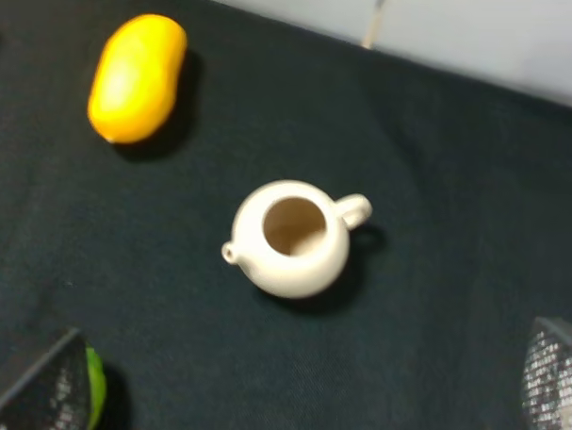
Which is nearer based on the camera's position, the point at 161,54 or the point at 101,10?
the point at 161,54

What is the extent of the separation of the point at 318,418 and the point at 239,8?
0.378 metres

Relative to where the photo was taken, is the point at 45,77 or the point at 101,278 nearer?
the point at 101,278

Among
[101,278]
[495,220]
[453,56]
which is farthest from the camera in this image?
[453,56]

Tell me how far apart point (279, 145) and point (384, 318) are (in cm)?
17.3

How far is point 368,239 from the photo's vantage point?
1.576 feet

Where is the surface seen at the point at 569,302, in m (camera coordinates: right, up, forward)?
(0.236, -0.072, 0.479)

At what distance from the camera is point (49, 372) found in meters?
0.093

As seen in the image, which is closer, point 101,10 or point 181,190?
point 181,190

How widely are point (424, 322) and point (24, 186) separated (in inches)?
13.28

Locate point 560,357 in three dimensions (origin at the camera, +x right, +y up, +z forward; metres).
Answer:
(0.047, -0.025, 0.099)

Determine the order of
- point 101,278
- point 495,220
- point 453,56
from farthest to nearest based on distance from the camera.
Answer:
point 453,56
point 495,220
point 101,278

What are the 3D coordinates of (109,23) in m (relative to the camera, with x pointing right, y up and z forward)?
(-0.161, 0.175, 0.532)

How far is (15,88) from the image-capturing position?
0.497 metres

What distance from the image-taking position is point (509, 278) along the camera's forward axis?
481 mm

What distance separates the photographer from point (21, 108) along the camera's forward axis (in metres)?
0.490

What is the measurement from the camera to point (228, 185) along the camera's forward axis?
485 millimetres

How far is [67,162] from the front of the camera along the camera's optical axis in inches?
18.77

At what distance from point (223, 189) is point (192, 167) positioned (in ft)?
0.107

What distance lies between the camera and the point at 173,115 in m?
0.504

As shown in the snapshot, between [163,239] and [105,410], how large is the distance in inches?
5.23

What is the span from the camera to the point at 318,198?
42.9cm

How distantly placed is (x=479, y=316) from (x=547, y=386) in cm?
38.2
